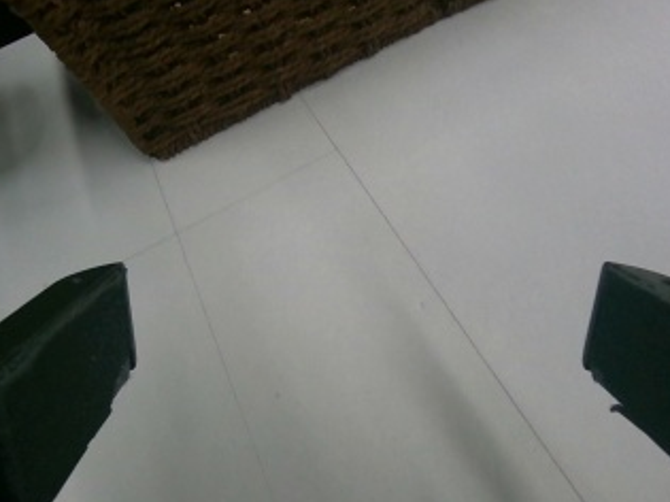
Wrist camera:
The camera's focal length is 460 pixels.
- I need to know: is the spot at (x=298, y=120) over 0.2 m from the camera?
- yes
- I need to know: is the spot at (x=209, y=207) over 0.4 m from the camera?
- no
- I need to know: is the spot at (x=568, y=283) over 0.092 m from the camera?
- yes
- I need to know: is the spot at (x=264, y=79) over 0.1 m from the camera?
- yes
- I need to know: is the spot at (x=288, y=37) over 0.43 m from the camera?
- no
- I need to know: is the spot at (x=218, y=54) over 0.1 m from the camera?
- yes
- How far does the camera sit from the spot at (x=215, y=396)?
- 0.188 m
